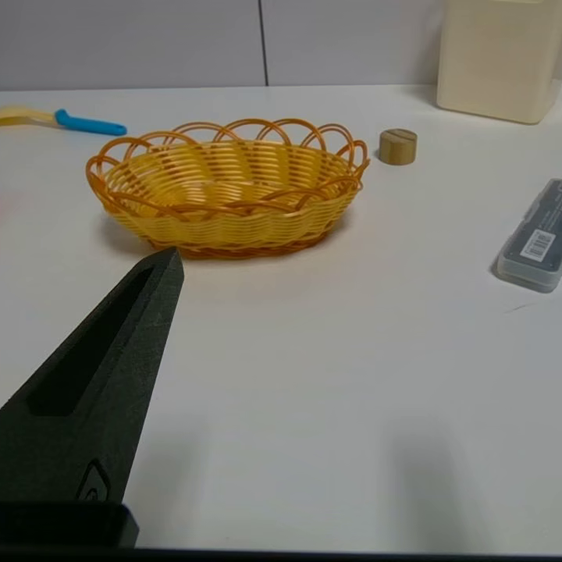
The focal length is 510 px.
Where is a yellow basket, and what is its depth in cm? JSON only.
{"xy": [250, 186], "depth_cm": 37.0}
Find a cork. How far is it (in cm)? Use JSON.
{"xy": [396, 153], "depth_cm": 42.7}
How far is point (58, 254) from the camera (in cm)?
33.9
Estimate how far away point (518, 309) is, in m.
0.286
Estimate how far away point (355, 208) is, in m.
0.379
